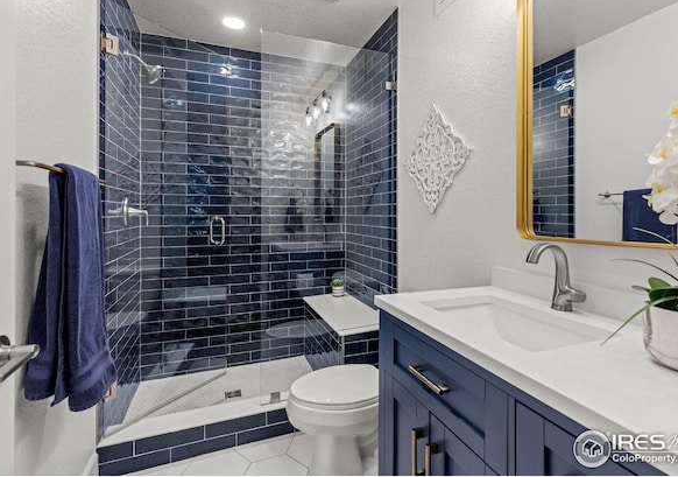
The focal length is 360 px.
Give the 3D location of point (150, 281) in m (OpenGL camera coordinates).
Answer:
(-1.30, -0.30, -2.53)

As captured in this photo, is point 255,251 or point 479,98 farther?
point 255,251

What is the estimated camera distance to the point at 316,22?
2.32 m

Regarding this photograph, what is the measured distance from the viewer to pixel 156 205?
98.1 inches

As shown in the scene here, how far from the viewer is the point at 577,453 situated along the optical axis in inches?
22.3

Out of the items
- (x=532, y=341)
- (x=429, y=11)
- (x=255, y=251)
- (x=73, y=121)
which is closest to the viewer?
(x=532, y=341)

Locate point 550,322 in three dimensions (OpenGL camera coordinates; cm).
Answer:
(63, -25, -106)

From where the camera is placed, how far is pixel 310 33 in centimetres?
246

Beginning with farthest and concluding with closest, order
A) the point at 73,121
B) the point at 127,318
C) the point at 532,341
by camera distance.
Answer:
the point at 127,318, the point at 73,121, the point at 532,341

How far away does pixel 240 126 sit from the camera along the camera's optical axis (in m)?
2.73

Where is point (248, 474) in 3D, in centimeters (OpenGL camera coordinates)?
(-42, -111, -170)

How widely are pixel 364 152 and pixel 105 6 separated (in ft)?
5.14

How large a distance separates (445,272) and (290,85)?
4.90ft

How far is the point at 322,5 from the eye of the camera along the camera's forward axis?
213 cm

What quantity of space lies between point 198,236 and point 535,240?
2.22 metres

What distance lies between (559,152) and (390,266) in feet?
4.07

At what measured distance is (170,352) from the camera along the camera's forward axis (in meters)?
2.55

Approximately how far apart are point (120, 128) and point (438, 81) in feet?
5.73

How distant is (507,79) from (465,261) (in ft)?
2.45

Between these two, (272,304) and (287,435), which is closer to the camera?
(287,435)

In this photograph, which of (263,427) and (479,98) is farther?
(263,427)

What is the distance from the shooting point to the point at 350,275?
2615mm

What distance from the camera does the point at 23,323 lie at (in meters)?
1.12
